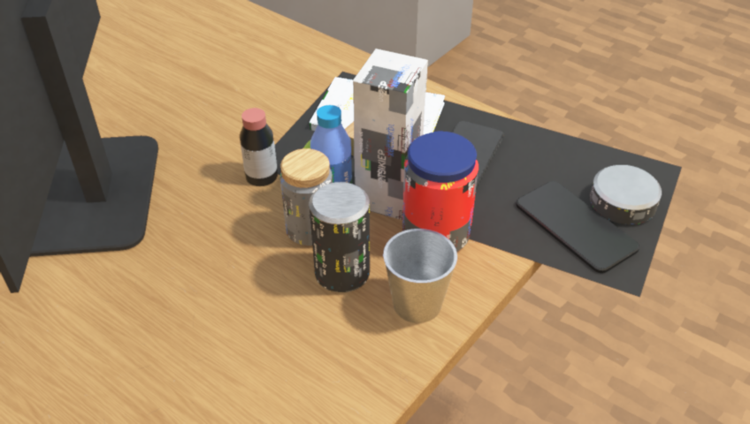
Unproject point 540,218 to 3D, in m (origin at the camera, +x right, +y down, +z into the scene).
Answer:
(0.211, 0.008, 0.999)

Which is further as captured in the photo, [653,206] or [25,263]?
[653,206]

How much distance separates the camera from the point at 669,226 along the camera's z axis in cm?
201.8

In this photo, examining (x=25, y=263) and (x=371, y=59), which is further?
(x=371, y=59)

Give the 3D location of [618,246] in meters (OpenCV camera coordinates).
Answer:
(0.299, 0.042, 0.965)

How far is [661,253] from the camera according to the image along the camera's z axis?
1951 mm

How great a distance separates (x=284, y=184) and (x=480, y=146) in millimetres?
320

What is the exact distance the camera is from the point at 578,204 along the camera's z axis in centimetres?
101.8

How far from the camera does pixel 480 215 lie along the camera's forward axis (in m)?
1.016

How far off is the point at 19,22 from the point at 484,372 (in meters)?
1.196

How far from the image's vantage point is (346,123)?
113.3cm

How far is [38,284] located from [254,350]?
0.282 metres

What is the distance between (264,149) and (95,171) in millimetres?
210

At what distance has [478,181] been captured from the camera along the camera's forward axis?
105.2 centimetres

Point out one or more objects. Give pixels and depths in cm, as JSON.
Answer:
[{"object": "phone", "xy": [577, 226], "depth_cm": 98.9}, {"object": "bottle", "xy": [257, 148], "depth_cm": 101.0}]

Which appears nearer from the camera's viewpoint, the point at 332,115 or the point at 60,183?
the point at 332,115

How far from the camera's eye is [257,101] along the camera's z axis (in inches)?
47.02

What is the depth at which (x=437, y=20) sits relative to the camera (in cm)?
245.1
